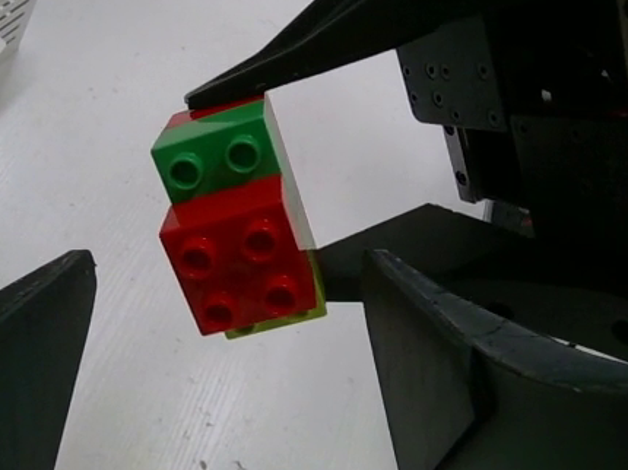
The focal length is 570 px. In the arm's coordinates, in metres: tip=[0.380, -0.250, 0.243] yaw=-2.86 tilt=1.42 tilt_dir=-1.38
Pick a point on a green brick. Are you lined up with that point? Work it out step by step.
Green brick: pixel (221, 151)
Where the gripper would land if it went straight down: (224, 261)
Offset right in the picture ~ -0.008 m
Offset up in the picture ~ 0.025 m
Picture right, in the arm's axes = (cos(yaw), sin(yaw)) = (cos(-2.86), sin(-2.86)) = (-0.961, -0.278)
Picture up, in the arm's axes = (-sin(yaw), cos(yaw)) = (0.278, -0.961)
Move = offset right * picture right + offset up * picture up = -0.008 * (-0.961, -0.278) + 0.025 * (0.278, -0.961) = (0.015, -0.022) m
Target = tip + move = (0.380, -0.250) + (0.015, -0.022) = (0.395, -0.272) m
Length of the move = sqrt(0.015**2 + (-0.022)**2) = 0.027 m
Lined up (within 0.02 m)? 0.027 >= 0.02, so no
